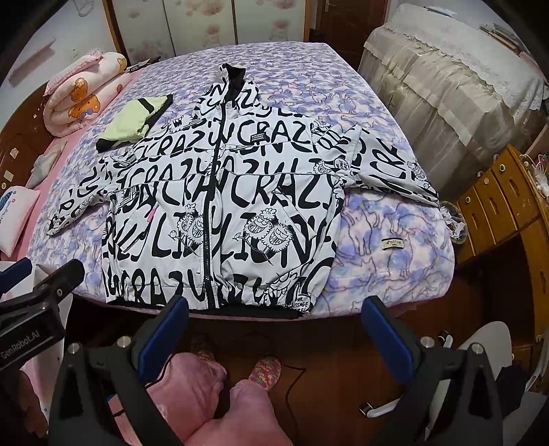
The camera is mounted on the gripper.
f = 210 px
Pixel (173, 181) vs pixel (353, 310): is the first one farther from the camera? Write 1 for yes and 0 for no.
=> 1
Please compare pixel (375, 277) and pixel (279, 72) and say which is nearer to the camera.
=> pixel (375, 277)
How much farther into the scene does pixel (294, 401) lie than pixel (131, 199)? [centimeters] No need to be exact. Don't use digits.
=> twenty-seven centimetres
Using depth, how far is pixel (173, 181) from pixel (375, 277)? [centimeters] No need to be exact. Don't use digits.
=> fifty-three centimetres
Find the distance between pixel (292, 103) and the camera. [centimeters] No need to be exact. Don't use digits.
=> sixty-four centimetres
